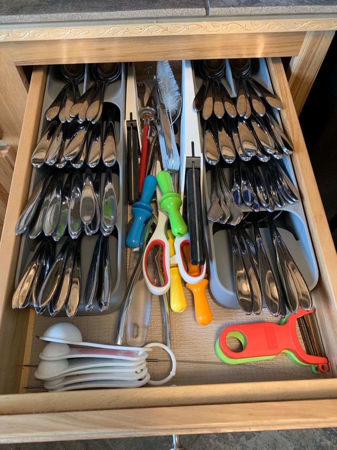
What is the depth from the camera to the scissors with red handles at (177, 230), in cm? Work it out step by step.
Opposite edges: (157, 172), (197, 282)
True span parallel to the image plane ≈ 18.3 cm
Span in pixels = √((197 − 157)² + (282 − 172)²) = 117 px
Focal length ≈ 320 px
Depth = focal length × true span / span in pixels = 320 × 18.3 / 117 = 50.1 cm
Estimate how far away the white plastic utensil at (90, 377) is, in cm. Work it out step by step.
Opposite edges: (45, 388), (149, 375)
True span parallel to the image plane ≈ 14.0 cm
Span in pixels = √((149 − 45)² + (388 − 375)²) = 105 px
Depth = focal length × true span / span in pixels = 320 × 14.0 / 105 = 42.7 cm
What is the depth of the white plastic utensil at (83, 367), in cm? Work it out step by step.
Opposite edges: (36, 371), (145, 364)
True span parallel to the image plane ≈ 14.7 cm
Span in pixels = √((145 − 36)² + (371 − 364)²) = 109 px
Depth = focal length × true span / span in pixels = 320 × 14.7 / 109 = 43.2 cm
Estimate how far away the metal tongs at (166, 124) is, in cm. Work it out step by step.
Opposite edges: (155, 76), (169, 171)
True span parallel to the image plane ≈ 18.0 cm
Span in pixels = √((169 − 155)² + (171 − 76)²) = 96 px
Depth = focal length × true span / span in pixels = 320 × 18.0 / 96 = 60.0 cm
